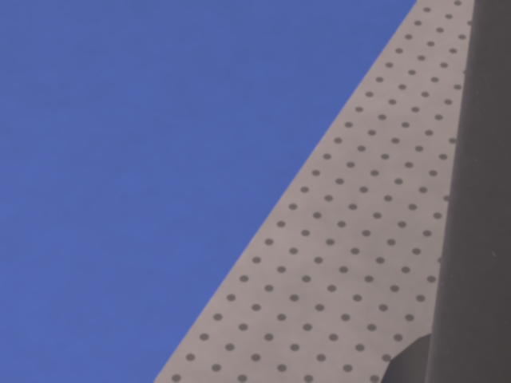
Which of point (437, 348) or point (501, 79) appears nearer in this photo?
point (501, 79)

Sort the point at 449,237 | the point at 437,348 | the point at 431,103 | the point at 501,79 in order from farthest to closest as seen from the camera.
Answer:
the point at 431,103, the point at 437,348, the point at 449,237, the point at 501,79

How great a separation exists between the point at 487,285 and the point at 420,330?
0.379 m

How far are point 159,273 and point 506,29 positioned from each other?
68.85 inches

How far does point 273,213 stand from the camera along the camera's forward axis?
1100mm

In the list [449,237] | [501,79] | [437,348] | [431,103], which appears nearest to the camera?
[501,79]

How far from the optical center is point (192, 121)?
251.1 cm

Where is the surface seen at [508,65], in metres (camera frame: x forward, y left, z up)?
(0.569, -0.092, 0.046)

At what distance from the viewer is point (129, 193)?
7.871ft

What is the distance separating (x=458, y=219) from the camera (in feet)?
2.119

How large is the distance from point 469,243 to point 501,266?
0.017m

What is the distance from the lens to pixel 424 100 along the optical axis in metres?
1.181

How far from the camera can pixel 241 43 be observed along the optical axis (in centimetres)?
264.5

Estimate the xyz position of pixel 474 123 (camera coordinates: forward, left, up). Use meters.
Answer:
(0.605, -0.085, 0.026)

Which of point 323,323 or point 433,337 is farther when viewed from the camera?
point 323,323

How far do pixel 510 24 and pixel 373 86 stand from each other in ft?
2.085

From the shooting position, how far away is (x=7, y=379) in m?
2.151

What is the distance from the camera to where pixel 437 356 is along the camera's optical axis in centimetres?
71.3

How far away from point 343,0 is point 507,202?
213.9 centimetres

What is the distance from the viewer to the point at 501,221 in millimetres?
622

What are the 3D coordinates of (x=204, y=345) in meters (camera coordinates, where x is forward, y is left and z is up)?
(1.018, 0.033, -0.100)
